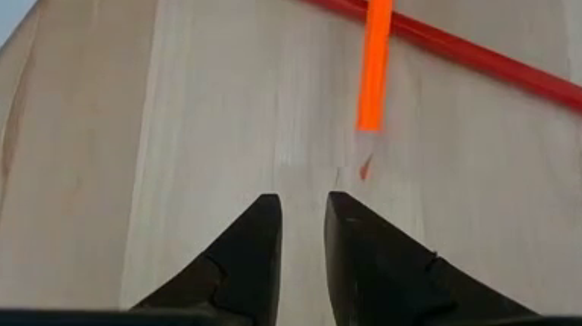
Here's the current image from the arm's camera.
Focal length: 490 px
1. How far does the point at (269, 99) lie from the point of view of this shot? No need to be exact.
around 17 centimetres
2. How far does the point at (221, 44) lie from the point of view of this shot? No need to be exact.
around 17 centimetres
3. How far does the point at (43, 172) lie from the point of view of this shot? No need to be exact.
around 17 centimetres
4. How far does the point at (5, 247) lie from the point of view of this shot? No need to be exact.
around 16 centimetres
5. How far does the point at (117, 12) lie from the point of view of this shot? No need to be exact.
around 18 centimetres
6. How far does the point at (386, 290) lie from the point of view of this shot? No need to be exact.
around 7 centimetres
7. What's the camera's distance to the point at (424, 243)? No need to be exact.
around 15 centimetres
